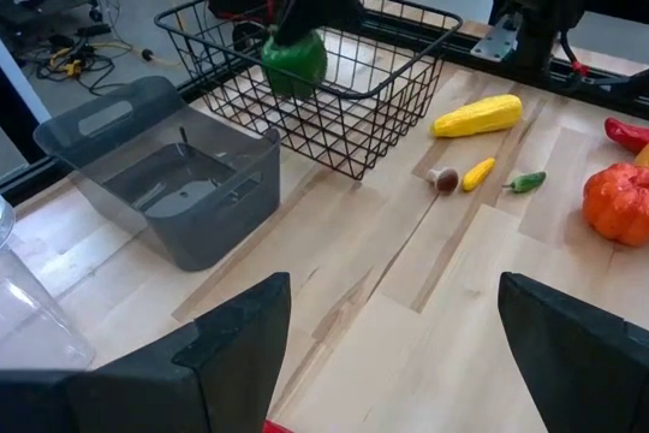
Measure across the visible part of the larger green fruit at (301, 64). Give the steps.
True span: about 7.1 cm
Endpoints: (266, 69), (325, 62)
Span in pixels = sqrt((325 - 266)^2 + (69 - 62)^2) = 59 px
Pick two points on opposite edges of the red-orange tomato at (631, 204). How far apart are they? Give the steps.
True span: about 7.5 cm
Endpoints: (623, 244), (639, 167)
Span in pixels = sqrt((639 - 623)^2 + (244 - 167)^2) = 79 px
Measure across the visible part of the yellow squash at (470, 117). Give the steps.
True span: about 11.4 cm
Endpoints: (434, 123), (521, 109)
Span in pixels = sqrt((521 - 434)^2 + (123 - 109)^2) = 88 px
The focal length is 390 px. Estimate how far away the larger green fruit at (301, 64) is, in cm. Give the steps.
Distance = focal length * true span / span in pixels = 390 * 7.1 / 59 = 46.9 cm
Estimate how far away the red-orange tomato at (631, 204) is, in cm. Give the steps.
Distance = focal length * true span / span in pixels = 390 * 7.5 / 79 = 37.0 cm
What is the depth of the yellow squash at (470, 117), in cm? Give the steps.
Distance = focal length * true span / span in pixels = 390 * 11.4 / 88 = 50.5 cm
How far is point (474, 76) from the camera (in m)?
0.599
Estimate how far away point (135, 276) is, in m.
0.343
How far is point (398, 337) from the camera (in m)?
0.313
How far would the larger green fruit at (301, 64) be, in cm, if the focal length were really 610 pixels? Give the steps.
Distance = focal length * true span / span in pixels = 610 * 7.1 / 59 = 73.4 cm
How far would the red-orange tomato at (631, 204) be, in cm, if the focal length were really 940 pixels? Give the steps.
Distance = focal length * true span / span in pixels = 940 * 7.5 / 79 = 89.2 cm
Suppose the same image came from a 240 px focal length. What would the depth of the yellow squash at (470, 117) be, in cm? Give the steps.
Distance = focal length * true span / span in pixels = 240 * 11.4 / 88 = 31.1 cm
